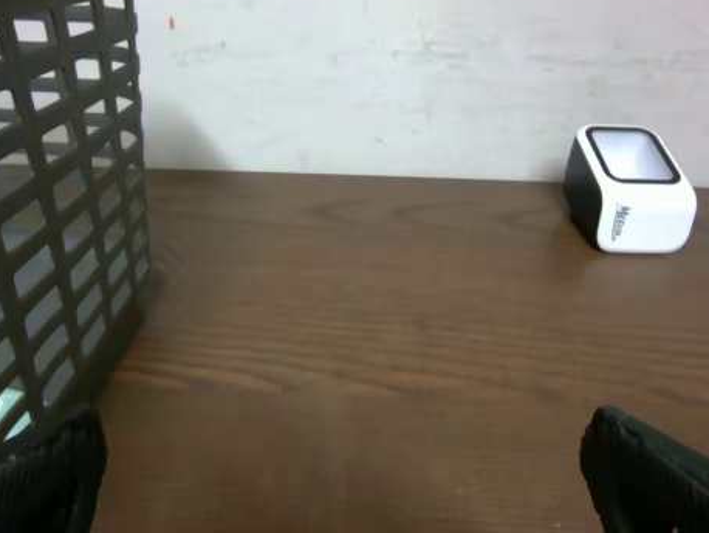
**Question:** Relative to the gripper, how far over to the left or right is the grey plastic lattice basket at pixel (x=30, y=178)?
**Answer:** My estimate is 12.9 centimetres left.

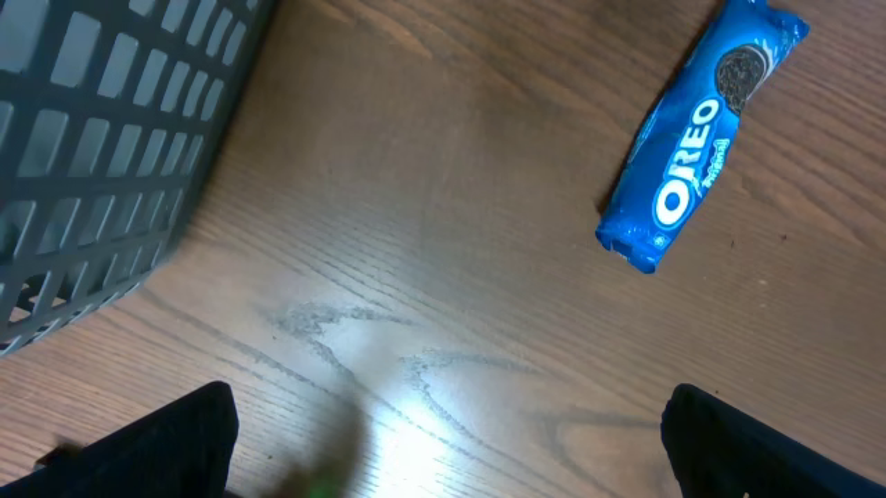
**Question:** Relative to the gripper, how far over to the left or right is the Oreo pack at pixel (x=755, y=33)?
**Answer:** My estimate is 19.8 centimetres right.

